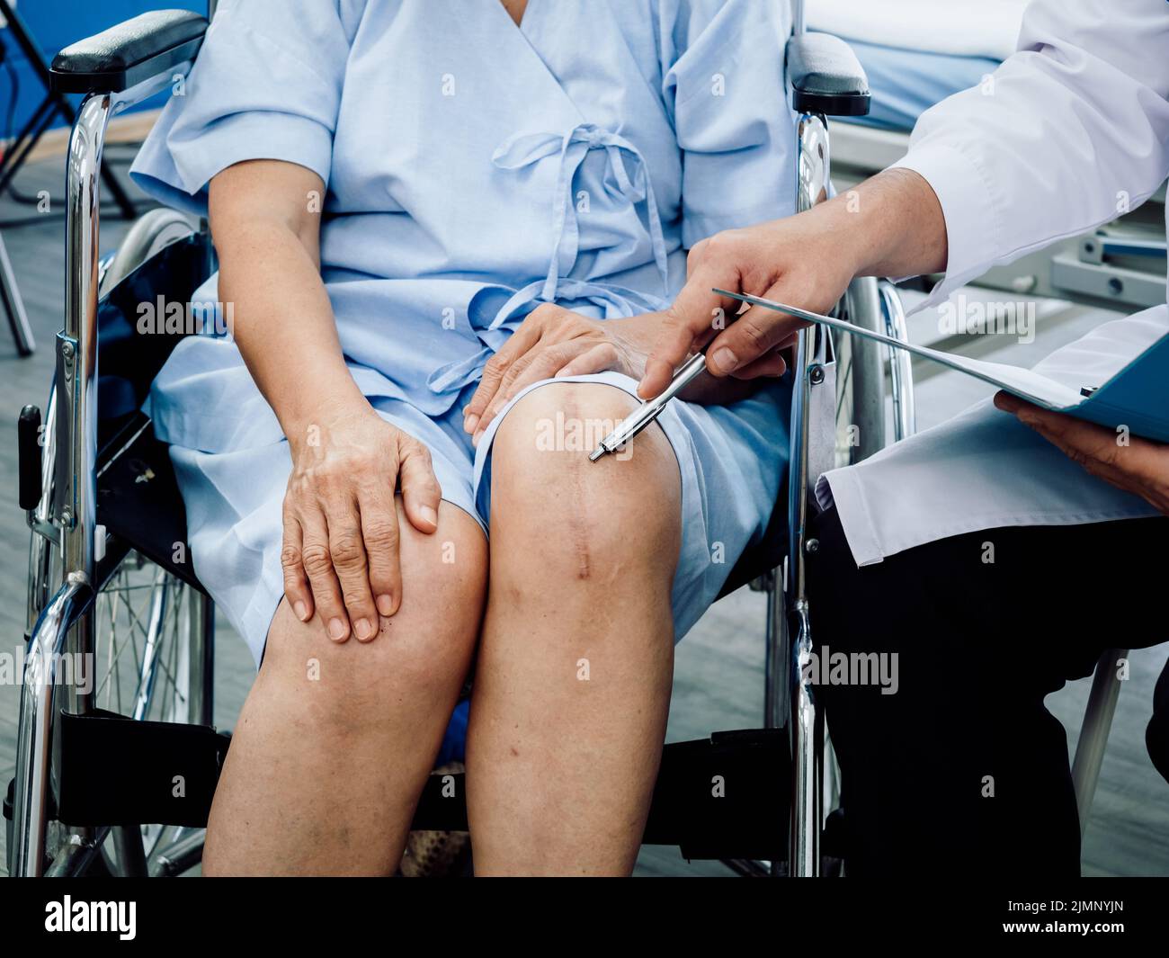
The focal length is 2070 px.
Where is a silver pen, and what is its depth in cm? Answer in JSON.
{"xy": [650, 408], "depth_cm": 128.6}
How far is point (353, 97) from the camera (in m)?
1.542
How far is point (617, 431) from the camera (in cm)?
128.1
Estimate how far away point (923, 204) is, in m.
1.382
